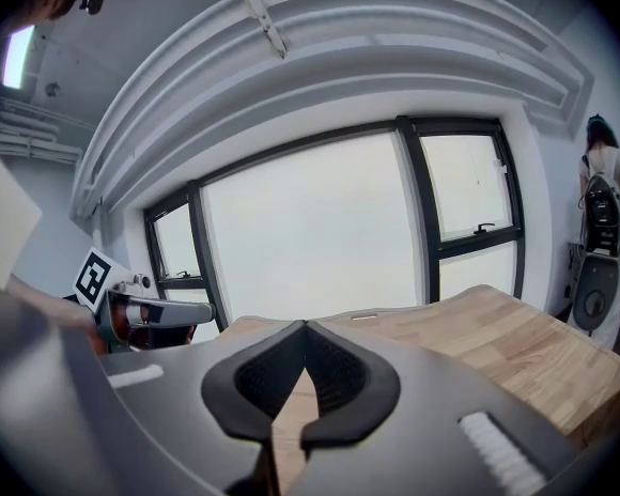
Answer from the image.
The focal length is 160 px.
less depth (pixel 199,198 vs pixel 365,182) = Pixel 365,182.
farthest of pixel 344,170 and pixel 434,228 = Pixel 344,170.
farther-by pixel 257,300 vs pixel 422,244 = 34.3 centimeters.
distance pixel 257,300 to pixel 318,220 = 80.1 centimeters.
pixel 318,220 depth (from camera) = 106.0 centimeters.
